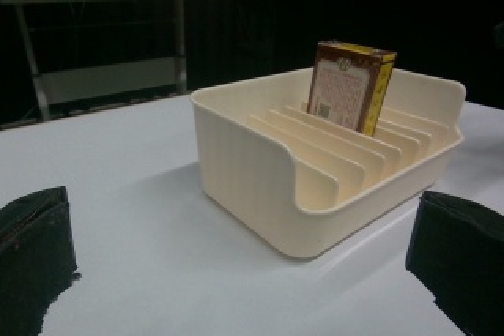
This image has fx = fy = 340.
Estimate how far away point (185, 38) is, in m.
1.89
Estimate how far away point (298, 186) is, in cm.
24.8
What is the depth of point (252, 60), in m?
2.02
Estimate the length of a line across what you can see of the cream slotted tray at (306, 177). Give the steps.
Actual span ≈ 22.6 cm
Edge pixels: (200, 176), (458, 143)
Apparent span = sqrt((458 - 200)^2 + (176 - 143)^2) = 260 px
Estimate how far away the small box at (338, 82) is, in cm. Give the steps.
Actual span ≈ 6.3 cm
Edge pixels: (313, 76), (384, 94)
Apparent span = sqrt((384 - 313)^2 + (94 - 76)^2) = 73 px
Distance = focal length * actual span / apparent span = 340 * 6.3 / 73 = 29.3 cm
